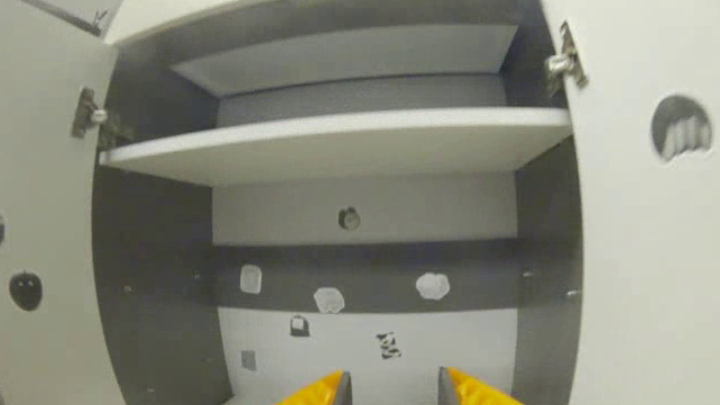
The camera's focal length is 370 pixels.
| nearest to cam (the spot at column 335, row 324|the spot at column 571, row 211) | The spot at column 571, row 211. |
| depth reading for the spot at column 156, row 222 | 41.3 cm. |
| camera depth of the spot at column 459, row 205 | 50.3 cm. |
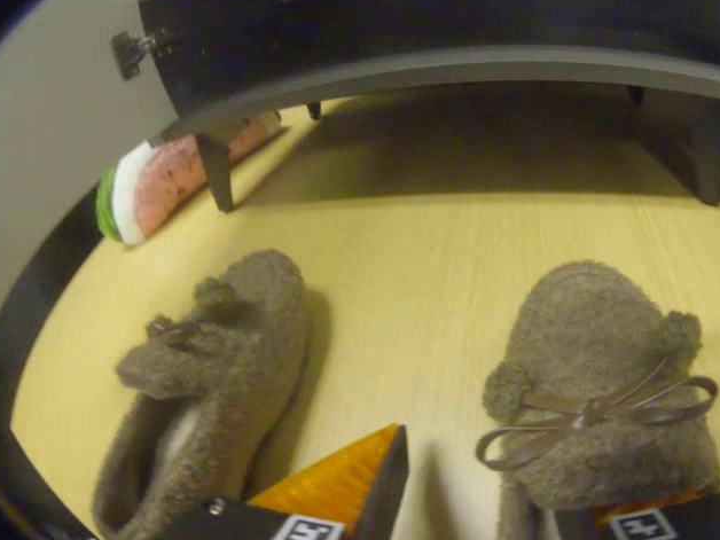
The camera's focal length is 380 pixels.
| nearest to cam (the spot at column 603, row 169|the spot at column 188, row 101) | The spot at column 603, row 169. |
| depth reading for the spot at column 624, row 128 | 27.8 cm. |
| camera depth of the spot at column 428, row 416 | 16.4 cm. |
